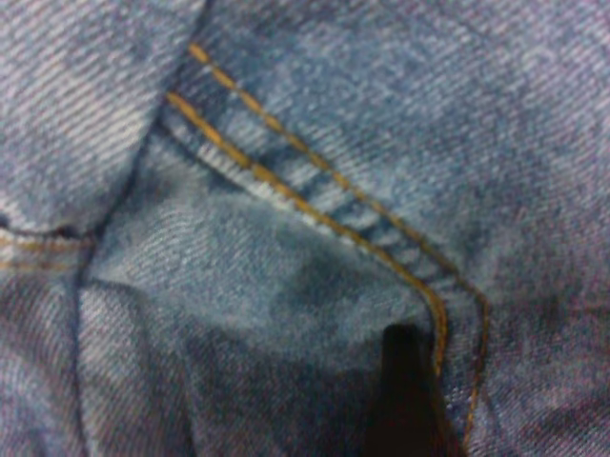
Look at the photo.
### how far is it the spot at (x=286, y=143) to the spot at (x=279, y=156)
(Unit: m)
0.003 metres

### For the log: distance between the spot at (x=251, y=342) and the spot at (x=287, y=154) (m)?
0.041 metres

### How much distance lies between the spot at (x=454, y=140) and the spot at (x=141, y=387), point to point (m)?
0.082 metres

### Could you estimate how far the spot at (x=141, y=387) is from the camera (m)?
0.124 metres

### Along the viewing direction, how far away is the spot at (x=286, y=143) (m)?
0.114 metres

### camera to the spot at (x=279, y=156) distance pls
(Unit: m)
0.114 metres

